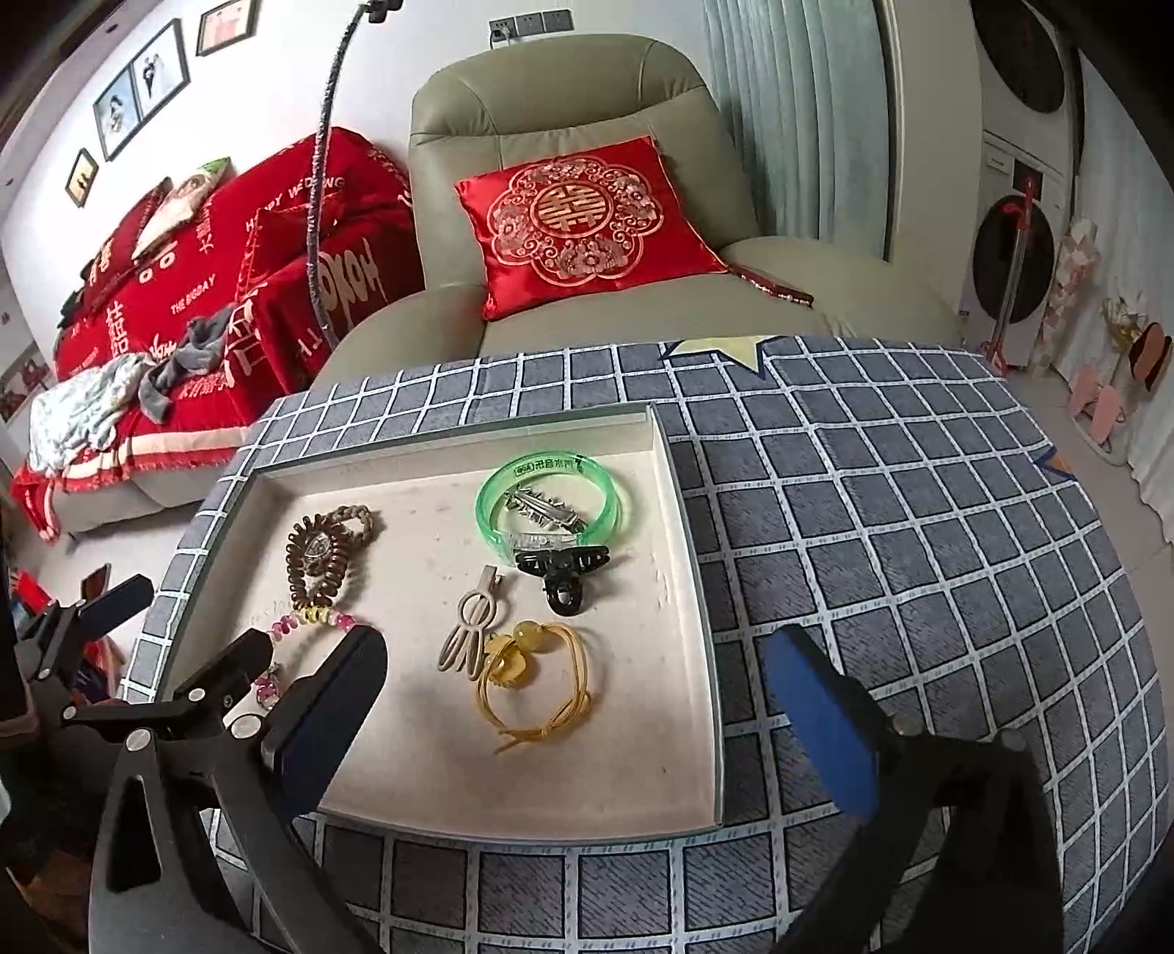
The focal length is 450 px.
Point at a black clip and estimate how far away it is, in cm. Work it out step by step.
Pixel: (560, 568)
Endpoints: (562, 550), (567, 615)
Size in the image = √((567 - 562)² + (615 - 550)²) = 65 px
True size ≈ 3.0 cm
Distance = focal length · true size / size in the image = 450 · 3.0 / 65 = 20.8 cm
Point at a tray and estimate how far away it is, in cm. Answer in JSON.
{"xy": [633, 773], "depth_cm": 15.1}
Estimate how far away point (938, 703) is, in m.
0.137
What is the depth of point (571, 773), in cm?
15.4
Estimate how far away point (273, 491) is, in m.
0.286
